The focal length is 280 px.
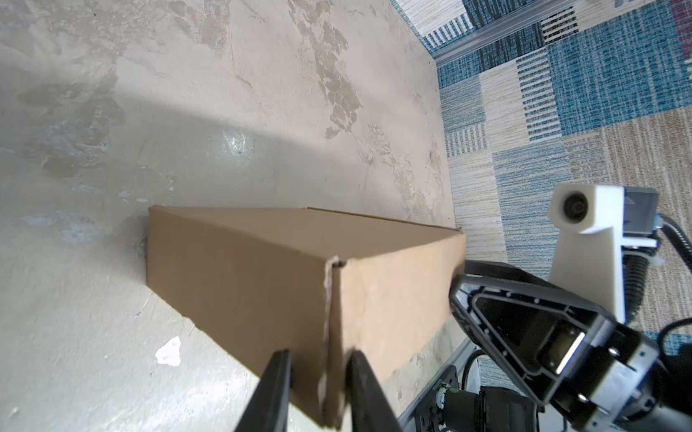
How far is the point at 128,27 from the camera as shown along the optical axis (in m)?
0.179

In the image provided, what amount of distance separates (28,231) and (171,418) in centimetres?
13.8

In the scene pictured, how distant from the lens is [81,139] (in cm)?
15.2

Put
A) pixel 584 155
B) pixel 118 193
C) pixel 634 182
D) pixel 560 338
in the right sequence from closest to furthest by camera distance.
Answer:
pixel 118 193
pixel 560 338
pixel 634 182
pixel 584 155

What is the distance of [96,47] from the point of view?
16.2 cm

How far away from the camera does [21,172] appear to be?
0.130m

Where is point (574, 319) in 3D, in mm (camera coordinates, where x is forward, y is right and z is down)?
(183, 134, 57)

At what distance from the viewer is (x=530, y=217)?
2.421 ft

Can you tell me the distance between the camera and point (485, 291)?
188 millimetres

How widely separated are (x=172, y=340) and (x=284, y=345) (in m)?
0.136

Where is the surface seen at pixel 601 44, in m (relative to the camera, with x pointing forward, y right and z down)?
(0.668, 0.559, -0.354)

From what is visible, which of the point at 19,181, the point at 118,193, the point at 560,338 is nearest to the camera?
the point at 19,181

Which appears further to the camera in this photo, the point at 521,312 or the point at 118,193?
the point at 521,312

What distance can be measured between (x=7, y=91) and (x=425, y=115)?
27.43 inches

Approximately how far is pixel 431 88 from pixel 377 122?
0.376 meters

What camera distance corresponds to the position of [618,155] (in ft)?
2.138

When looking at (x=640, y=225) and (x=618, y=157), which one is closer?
(x=640, y=225)

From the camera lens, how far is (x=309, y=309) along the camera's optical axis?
0.293 ft

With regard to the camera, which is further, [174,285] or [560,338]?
[560,338]

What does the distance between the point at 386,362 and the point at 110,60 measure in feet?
0.772

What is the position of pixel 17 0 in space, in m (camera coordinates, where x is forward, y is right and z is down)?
(0.133, -0.183, -0.113)

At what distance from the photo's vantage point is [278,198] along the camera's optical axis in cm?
27.6

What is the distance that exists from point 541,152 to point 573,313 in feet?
2.193
